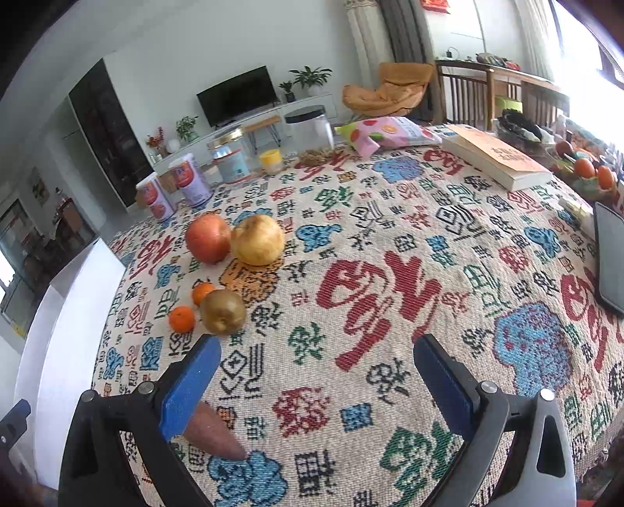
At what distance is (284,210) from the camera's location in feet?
1.242

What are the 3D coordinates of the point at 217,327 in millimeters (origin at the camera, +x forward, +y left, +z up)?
(216, 96, -58)

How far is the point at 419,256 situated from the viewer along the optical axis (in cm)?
24.4

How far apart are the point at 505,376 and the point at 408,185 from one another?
0.970 feet

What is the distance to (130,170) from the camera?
2.342 meters

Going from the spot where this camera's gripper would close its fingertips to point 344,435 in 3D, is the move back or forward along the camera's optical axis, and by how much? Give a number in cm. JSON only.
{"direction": "forward", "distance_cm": 1.9}

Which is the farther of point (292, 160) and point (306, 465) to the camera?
point (292, 160)

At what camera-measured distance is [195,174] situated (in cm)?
45.6

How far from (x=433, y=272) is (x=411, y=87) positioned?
215.5 centimetres

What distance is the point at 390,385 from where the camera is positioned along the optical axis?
167 millimetres

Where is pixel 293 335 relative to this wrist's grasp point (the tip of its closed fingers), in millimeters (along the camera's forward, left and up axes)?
(92, 22, -27)

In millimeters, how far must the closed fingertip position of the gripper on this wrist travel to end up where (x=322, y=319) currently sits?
96

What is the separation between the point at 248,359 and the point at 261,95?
9.604 ft

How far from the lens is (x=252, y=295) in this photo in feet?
0.883

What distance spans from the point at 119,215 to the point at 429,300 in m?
4.320

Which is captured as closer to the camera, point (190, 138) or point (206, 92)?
point (206, 92)

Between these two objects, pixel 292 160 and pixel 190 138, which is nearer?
pixel 292 160

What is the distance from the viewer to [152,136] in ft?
7.247

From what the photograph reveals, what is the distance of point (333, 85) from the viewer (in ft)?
7.223

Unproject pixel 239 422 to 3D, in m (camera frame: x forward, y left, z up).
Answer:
(0.171, 0.066, -0.134)

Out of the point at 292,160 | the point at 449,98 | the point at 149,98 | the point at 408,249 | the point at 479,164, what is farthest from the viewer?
the point at 149,98

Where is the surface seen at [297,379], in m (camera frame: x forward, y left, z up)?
(0.189, 0.015, -0.095)

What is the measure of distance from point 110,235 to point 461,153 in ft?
12.338

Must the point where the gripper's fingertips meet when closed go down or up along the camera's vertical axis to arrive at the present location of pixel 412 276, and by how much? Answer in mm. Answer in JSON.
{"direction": "up", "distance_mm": 28}

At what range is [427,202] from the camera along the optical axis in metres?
0.304

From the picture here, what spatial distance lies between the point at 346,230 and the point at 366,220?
0.100 feet

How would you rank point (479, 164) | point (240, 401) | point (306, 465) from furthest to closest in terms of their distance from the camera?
1. point (479, 164)
2. point (240, 401)
3. point (306, 465)
